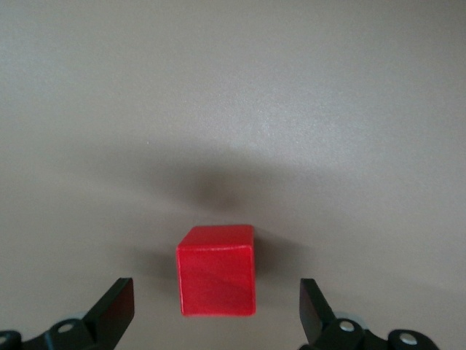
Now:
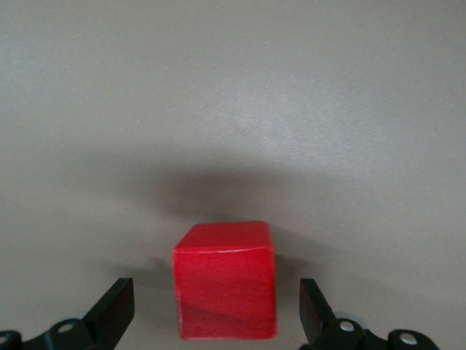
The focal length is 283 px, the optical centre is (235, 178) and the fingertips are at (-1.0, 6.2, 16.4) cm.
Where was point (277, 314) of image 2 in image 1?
[256, 296]
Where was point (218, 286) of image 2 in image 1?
[211, 276]
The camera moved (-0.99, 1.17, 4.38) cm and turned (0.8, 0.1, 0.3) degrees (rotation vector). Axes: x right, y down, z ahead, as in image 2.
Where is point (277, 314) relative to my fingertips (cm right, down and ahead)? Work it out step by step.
Match in image 1: (256, 296)
Lens distortion: small
With the camera's turn undone = (256, 296) rotated by (-0.8, -0.1, -0.3) degrees = (256, 301)
Shift in x = 256 - 277 = -21 px
Pixels from centre = 256 - 235 = 21 px
Depth = (focal length × move right - pixels from centre × move ahead) / shift = (283 × (-0.99) - 21 × 4.38) / (-21) = (-280.17 - 91.98) / (-21) = -372.15 / (-21) = 17.7 cm
Right of the camera = (x - centre x) × depth / focal length = (277 - 235) × 17.7 / 283 = 2.6 cm
Down from the camera = (y - centre y) × depth / focal length = (314 - 178) × 17.7 / 283 = 8.5 cm
Offset = (right, down, depth) - fingertips = (2.6, 8.5, 17.7) - (-1.0, 6.2, 16.4) = (3.6, 2.3, 1.3) cm
Between the fingers? no
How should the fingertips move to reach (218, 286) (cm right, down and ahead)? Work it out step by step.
Match in image 1: (211, 276)
Lens distortion: small
With the camera's turn undone = (211, 276) rotated by (-0.8, -0.1, -0.3) degrees = (211, 281)
Shift in x = 211 - 218 = -7 px, too small to triangulate
Depth by eye ≈ 12.5 cm
Right of the camera = (x - centre x) × depth / focal length = (218 - 235) × 12.5 / 283 = -0.8 cm
Down from the camera = (y - centre y) × depth / focal length = (286 - 178) × 12.5 / 283 = 4.8 cm
Offset = (right, down, depth) - fingertips = (-0.8, 4.8, 12.5) - (-1.0, 6.2, 16.4) = (0.2, -1.4, -3.9) cm
Between the fingers? maybe
